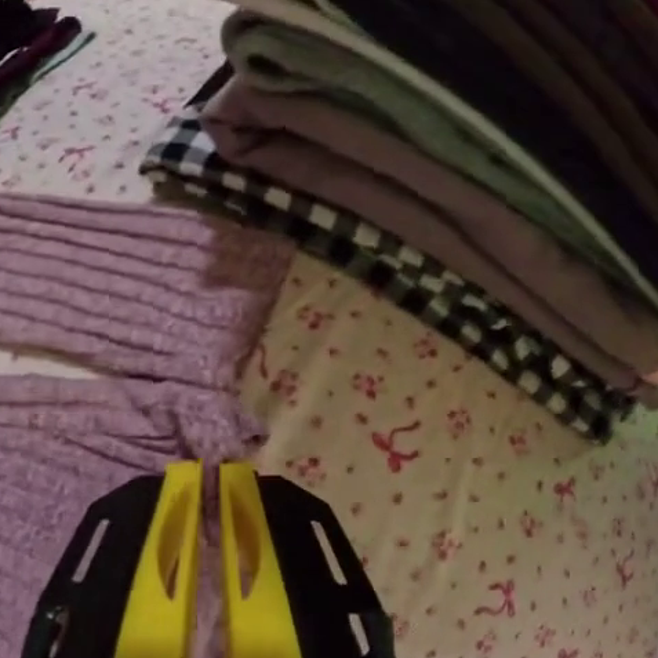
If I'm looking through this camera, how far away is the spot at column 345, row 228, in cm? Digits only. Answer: 22.3
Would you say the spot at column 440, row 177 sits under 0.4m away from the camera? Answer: Yes
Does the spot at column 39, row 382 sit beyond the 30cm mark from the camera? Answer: No
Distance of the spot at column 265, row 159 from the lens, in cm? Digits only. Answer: 20.6
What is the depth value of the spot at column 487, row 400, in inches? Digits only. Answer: 9.4
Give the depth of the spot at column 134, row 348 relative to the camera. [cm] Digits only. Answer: 18.4
